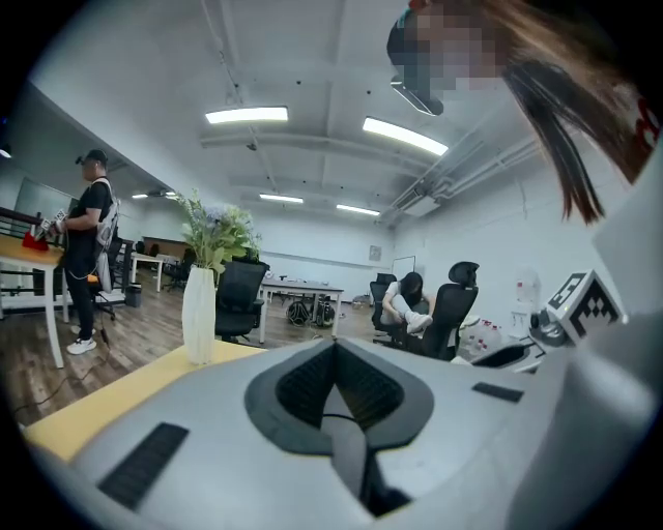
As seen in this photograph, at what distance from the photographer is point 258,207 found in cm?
493.5

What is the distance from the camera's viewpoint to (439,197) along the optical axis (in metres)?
2.774

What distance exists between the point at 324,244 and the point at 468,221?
402.6cm

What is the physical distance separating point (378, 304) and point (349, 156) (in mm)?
2692

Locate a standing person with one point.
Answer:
[89, 249]

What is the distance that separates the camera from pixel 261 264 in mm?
1588

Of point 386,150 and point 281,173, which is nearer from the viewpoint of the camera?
point 386,150

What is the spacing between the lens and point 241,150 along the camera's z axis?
9.149ft

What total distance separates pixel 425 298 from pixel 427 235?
2.840 m

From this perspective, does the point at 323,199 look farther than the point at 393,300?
Yes

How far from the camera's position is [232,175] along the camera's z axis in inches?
144.87

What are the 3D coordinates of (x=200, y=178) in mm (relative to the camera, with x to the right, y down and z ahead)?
(-3042, -2004, 2716)

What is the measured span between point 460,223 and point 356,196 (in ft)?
8.928

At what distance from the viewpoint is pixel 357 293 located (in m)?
5.301

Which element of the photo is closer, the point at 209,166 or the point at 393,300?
the point at 393,300

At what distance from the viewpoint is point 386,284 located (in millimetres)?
2209

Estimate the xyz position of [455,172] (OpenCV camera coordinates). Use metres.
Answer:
(2.563, -1.921, 2.457)

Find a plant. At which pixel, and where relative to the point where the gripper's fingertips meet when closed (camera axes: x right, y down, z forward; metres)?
(199, 311), offset (-0.282, 0.043, 0.150)

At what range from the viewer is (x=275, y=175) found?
3744mm
